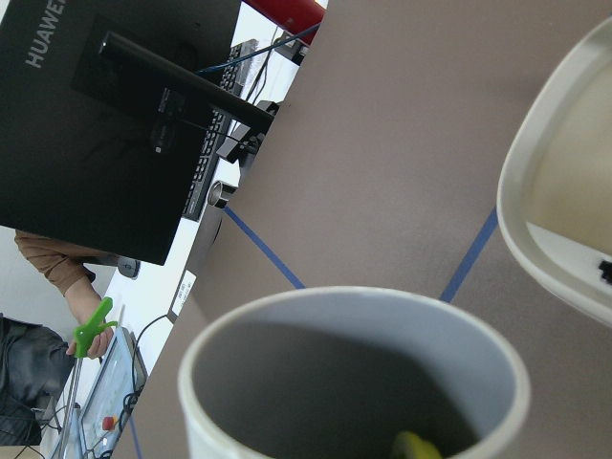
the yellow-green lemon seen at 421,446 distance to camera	0.118 metres.
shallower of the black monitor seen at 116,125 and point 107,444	The black monitor seen at 116,125.
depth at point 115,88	0.662 metres.
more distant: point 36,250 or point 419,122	Point 36,250.
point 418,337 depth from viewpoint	0.143 metres.
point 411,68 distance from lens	0.466 metres.
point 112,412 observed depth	0.999 metres.
